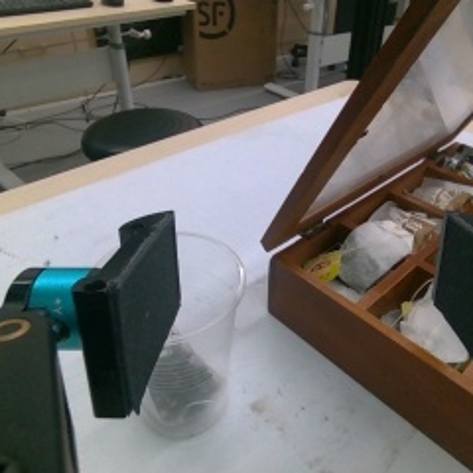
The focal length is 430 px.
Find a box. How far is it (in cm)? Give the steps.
Position in the image: (231, 24)
Edge pixels: (184, 45), (274, 45)
Apparent size = 274 - 184 = 90 px
Actual size ≈ 55.2 cm
Distance from the camera = focal length * actual size / apparent size = 430 * 55.2 / 90 = 263.7 cm
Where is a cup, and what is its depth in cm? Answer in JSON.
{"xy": [184, 401], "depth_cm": 20.1}
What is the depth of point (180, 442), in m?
0.23
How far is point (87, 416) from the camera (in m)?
0.23
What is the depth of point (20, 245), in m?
0.35
